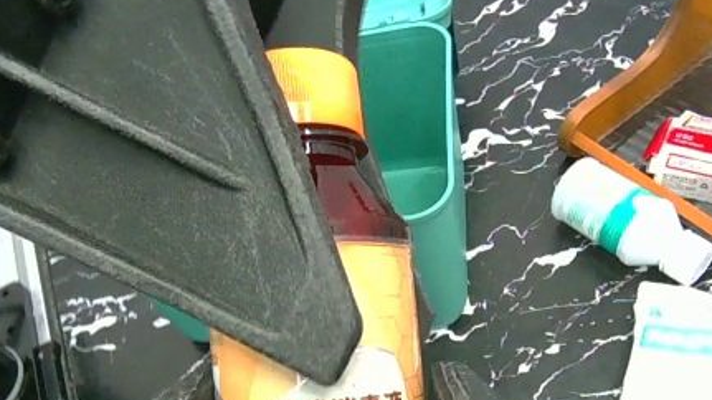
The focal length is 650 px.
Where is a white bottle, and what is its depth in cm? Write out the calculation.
Pixel: (608, 209)
Opposite edges: (558, 182), (707, 267)
Size in pixels = sqrt((707 - 558)^2 + (267 - 182)^2) = 172 px
Actual size: about 10.3 cm
Distance from the camera = focal length * actual size / size in pixels = 650 * 10.3 / 172 = 38.9 cm
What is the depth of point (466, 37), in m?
0.578
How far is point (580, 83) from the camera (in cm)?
51.6
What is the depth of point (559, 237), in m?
0.445
